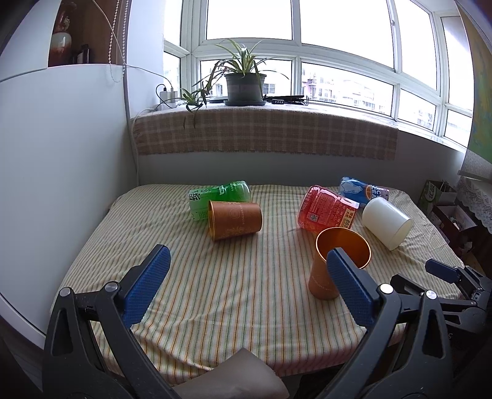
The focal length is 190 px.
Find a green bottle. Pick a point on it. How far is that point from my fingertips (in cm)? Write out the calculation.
Where the fingertips would meet: at (246, 244), depth ≈ 13.1 cm
Green bottle: at (220, 195), depth ≈ 35.0 cm
Ahead = object depth − fingertip depth = 35.0 − 13.1 = 21.9 cm
Right of the fingertips ≈ -4.9 cm
Down from the fingertips ≈ -3.4 cm
Total distance = √(ahead² + right² + down²) = √(21.9² + (-4.9)² + (-3.4)²) = 22.7 cm
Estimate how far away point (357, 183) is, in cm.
38.0
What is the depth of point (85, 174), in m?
0.351
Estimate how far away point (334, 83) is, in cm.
108.5
